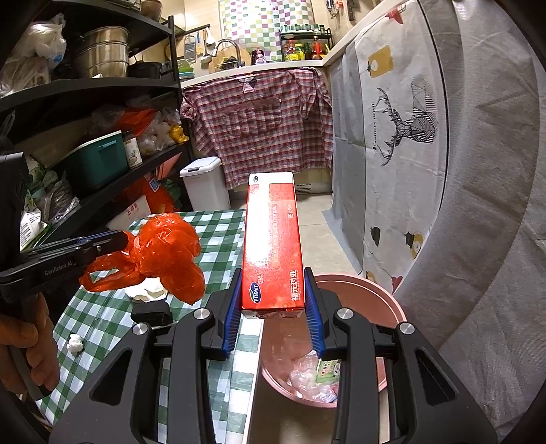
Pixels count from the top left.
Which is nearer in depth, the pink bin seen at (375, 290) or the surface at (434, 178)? the surface at (434, 178)
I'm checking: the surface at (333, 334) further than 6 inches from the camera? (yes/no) no
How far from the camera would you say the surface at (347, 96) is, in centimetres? 56.9 centimetres
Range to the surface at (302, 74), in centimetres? 88.2 centimetres
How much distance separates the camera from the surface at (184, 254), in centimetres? 17.0 centimetres
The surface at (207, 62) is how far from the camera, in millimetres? 1274 millimetres
